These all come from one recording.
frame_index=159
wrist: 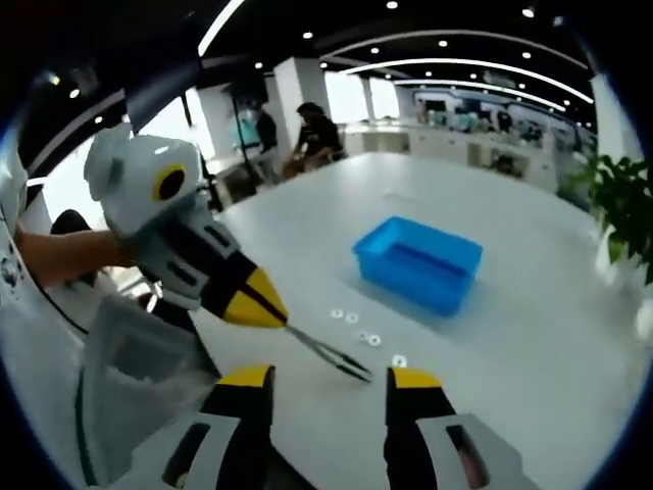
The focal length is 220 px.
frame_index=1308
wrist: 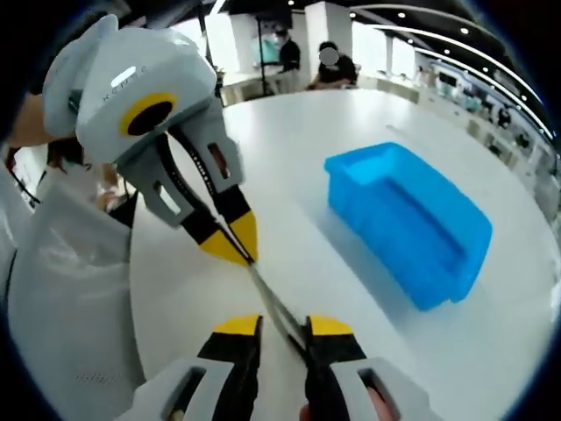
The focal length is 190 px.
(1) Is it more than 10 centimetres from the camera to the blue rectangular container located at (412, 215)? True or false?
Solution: True.
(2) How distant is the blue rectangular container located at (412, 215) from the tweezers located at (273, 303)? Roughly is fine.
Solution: Roughly 18 centimetres.
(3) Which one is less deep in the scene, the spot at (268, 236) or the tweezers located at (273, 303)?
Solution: The tweezers located at (273, 303).
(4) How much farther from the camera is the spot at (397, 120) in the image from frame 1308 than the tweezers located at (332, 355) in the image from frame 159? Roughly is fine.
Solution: 16 centimetres.
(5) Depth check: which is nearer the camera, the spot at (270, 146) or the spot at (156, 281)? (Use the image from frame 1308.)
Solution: The spot at (156, 281).
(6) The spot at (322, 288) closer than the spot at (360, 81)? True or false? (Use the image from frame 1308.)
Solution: True.
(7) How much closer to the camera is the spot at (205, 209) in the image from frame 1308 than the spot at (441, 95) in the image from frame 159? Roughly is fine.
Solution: 342 centimetres.
